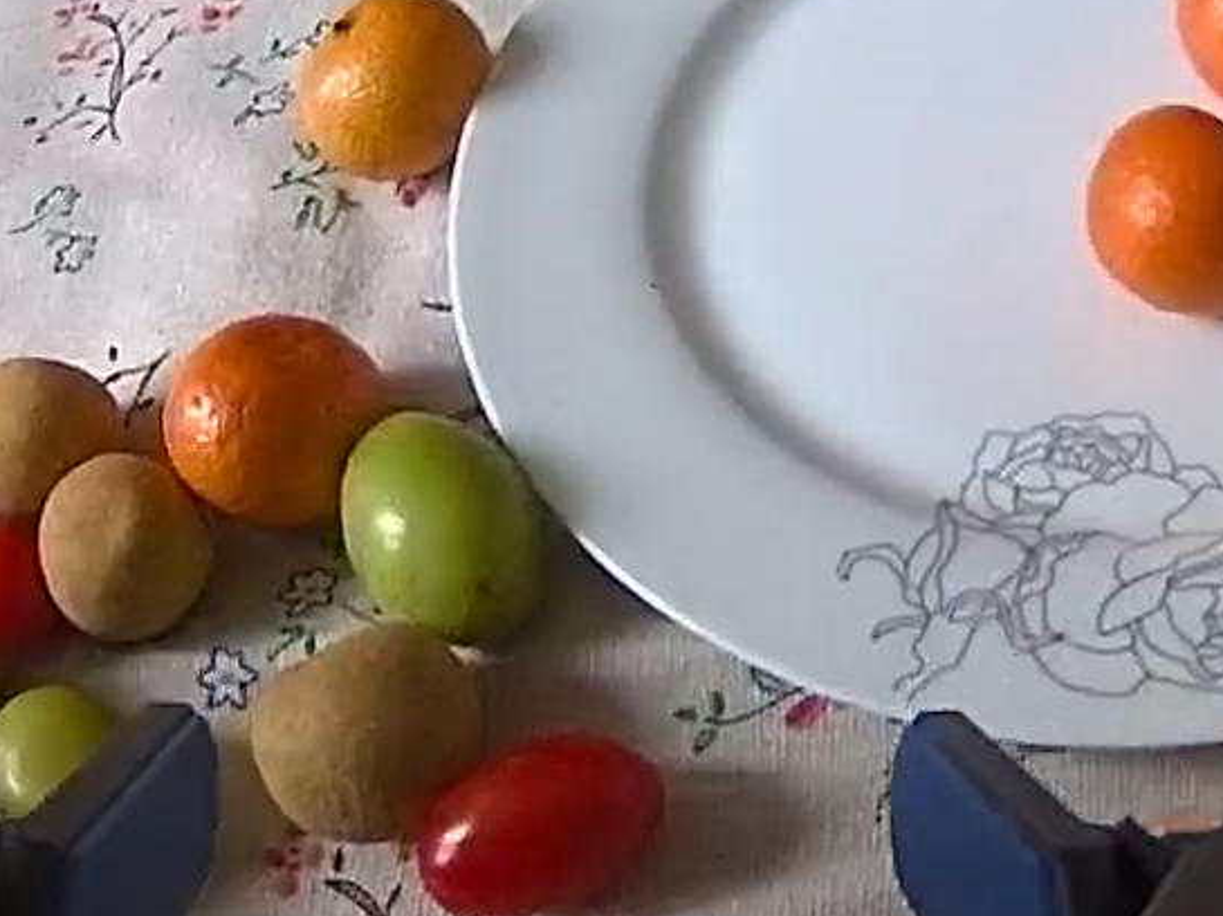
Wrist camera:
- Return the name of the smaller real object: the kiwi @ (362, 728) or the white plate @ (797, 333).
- the kiwi
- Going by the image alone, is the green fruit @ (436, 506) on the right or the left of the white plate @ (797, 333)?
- left
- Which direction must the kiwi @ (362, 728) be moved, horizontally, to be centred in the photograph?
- right
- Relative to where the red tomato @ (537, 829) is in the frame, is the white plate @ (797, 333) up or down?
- up
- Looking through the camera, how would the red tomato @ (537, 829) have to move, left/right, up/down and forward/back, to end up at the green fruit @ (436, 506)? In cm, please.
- 1.3 cm left; 3.6 cm up; 2.7 cm forward
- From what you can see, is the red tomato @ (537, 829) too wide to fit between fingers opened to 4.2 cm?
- no
